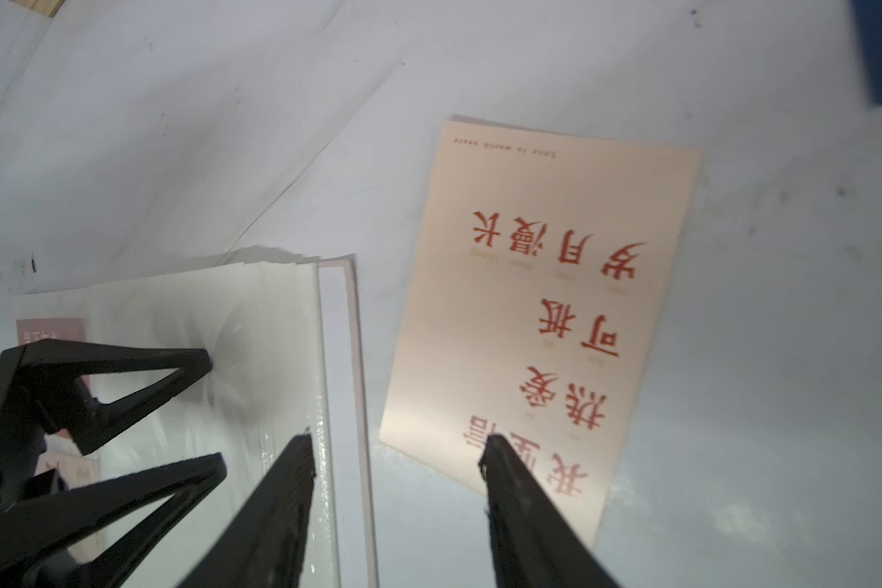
Q: gap between jaw tips and the cream card @ column 547, row 300, in inches?
A: 3.3 inches
